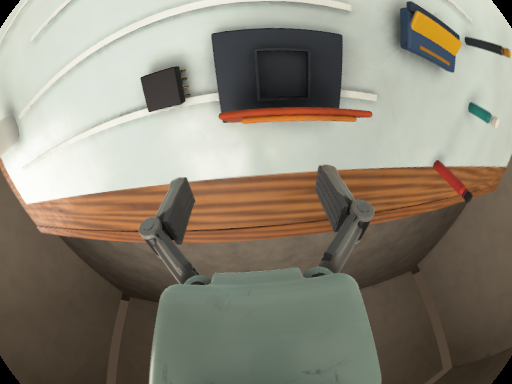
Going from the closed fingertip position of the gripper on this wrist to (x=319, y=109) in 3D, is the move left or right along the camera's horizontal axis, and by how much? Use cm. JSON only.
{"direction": "right", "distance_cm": 5.3}

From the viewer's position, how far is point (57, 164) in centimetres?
24.1

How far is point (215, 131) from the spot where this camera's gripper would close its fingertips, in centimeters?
14.7

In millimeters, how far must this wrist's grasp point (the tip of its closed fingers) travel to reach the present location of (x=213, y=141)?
150

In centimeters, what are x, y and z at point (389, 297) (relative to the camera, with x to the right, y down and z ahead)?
(338.7, 267.7, 322.9)

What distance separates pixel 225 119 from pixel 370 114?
12.6cm

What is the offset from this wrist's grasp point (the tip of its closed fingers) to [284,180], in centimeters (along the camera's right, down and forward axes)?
(5.6, -1.5, 20.7)

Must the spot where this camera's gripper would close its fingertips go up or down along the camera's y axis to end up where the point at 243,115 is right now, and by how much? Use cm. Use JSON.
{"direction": "up", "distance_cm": 5.2}

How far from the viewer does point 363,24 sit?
0.466 ft

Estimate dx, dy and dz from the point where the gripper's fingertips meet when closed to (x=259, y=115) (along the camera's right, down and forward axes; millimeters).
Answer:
(5, -52, -3)

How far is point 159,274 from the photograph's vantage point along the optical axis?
2.45 metres

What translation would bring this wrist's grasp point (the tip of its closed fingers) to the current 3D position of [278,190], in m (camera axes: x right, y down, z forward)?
(0.046, 0.004, 0.222)

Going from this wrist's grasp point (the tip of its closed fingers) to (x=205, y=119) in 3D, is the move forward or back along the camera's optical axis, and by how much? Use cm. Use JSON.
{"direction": "forward", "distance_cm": 9.8}

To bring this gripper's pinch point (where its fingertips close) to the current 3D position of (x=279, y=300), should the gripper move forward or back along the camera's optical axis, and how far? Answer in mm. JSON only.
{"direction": "back", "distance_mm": 89}

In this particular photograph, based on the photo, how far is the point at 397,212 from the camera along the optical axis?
16.77 inches

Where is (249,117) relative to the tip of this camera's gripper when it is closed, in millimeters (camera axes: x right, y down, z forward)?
(-3, -51, -2)

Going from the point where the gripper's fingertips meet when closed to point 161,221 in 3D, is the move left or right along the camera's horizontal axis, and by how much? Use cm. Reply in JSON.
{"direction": "left", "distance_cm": 5.5}

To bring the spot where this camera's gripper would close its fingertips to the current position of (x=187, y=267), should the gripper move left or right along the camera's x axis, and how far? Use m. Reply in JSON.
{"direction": "left", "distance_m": 0.030}
